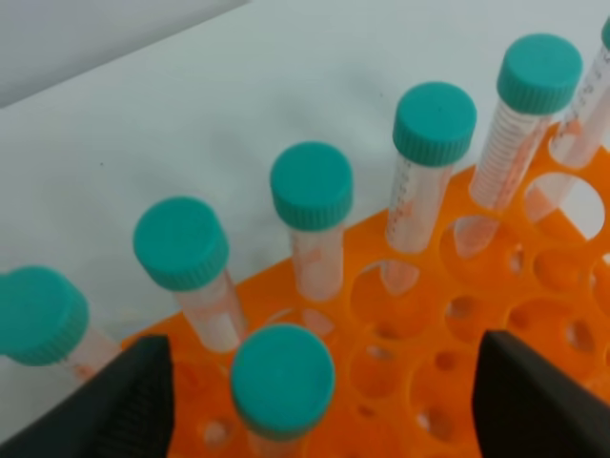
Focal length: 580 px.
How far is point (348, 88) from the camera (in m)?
0.33
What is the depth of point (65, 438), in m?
0.08
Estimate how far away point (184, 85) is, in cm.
32.6
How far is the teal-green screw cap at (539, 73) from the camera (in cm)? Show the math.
Real size ~ 2.2 cm
Edge pixels: (526, 112), (552, 36)
Apparent size = sqrt((552 - 526)**2 + (112 - 36)**2) = 80 px
Depth = focal length * real size / apparent size = 580 * 2.2 / 80 = 15.9 cm
